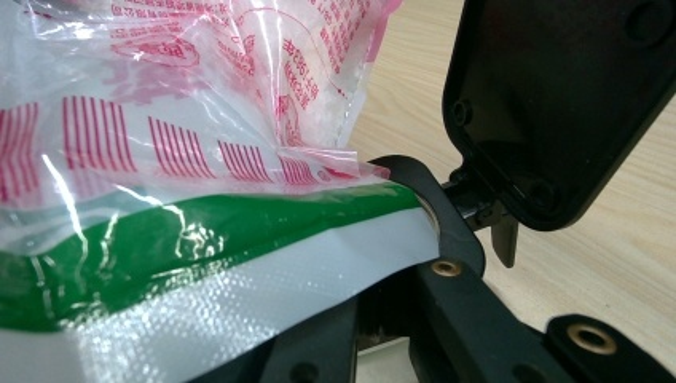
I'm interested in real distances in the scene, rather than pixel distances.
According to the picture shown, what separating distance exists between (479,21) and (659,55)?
6.2cm

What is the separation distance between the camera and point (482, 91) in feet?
0.411

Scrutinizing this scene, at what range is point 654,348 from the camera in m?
0.155

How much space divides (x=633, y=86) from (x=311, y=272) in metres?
0.078

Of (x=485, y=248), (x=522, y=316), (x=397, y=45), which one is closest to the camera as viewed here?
(x=522, y=316)

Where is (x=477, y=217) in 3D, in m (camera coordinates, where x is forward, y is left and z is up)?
(0.131, -0.053, -0.010)

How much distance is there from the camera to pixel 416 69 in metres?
0.364

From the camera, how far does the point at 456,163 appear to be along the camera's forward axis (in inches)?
10.19

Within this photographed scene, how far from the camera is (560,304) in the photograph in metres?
0.176

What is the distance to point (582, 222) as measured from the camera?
0.204 m

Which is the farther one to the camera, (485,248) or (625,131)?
(485,248)

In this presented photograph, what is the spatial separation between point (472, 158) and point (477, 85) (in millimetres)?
28

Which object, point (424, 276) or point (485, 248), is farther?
point (485, 248)

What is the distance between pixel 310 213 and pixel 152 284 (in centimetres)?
3.1

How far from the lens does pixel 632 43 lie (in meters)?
0.072

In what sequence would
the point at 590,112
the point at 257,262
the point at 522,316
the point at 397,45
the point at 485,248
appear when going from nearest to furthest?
1. the point at 257,262
2. the point at 590,112
3. the point at 522,316
4. the point at 485,248
5. the point at 397,45

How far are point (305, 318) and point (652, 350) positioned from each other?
7.14 inches

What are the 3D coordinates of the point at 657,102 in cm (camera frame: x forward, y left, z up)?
(7.0, -6.5, 1.8)

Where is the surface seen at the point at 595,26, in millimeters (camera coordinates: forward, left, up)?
(79, -59, 38)

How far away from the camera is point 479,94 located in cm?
12.7

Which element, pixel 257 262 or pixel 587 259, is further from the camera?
pixel 587 259

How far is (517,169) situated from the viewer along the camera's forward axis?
4.51 inches

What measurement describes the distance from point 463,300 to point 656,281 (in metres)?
0.179
